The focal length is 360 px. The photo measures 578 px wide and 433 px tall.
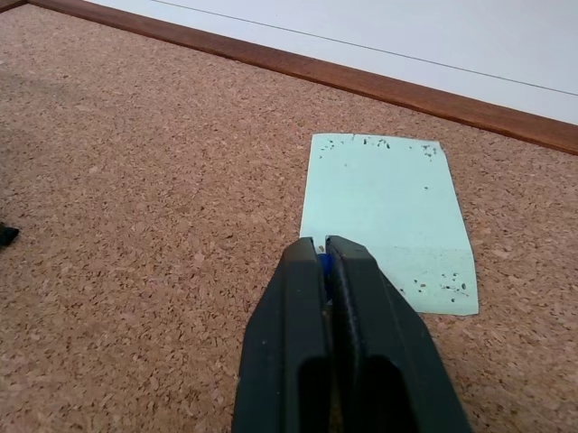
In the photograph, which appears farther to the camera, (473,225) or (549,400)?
(473,225)

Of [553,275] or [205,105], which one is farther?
[205,105]

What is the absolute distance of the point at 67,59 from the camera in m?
0.194

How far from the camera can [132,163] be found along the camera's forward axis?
0.449 ft

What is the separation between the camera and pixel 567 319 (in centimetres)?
9.4

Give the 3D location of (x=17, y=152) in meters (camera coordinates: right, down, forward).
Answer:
(-0.109, -0.026, 0.143)

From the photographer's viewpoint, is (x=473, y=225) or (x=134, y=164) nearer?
(x=473, y=225)

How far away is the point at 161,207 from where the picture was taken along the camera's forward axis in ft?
0.401

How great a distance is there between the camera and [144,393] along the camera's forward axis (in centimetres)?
8.4

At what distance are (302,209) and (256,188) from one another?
19mm

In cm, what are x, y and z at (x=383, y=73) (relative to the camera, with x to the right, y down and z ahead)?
(5.8, -8.3, 20.4)

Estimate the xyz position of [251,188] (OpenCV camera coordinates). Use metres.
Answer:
(-0.012, -0.010, 0.128)

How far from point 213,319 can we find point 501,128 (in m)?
0.137

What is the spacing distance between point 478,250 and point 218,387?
0.281 ft

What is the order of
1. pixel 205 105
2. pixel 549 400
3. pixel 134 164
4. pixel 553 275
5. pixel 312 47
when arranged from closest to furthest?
pixel 549 400 → pixel 553 275 → pixel 134 164 → pixel 205 105 → pixel 312 47

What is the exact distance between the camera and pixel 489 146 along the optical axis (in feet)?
0.465

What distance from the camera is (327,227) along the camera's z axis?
114 millimetres

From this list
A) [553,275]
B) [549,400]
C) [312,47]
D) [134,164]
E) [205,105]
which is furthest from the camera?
[312,47]

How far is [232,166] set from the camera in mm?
135

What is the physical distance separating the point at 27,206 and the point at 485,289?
0.499 ft

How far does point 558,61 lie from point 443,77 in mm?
75

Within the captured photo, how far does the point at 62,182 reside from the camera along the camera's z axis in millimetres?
131

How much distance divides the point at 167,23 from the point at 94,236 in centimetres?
16.1
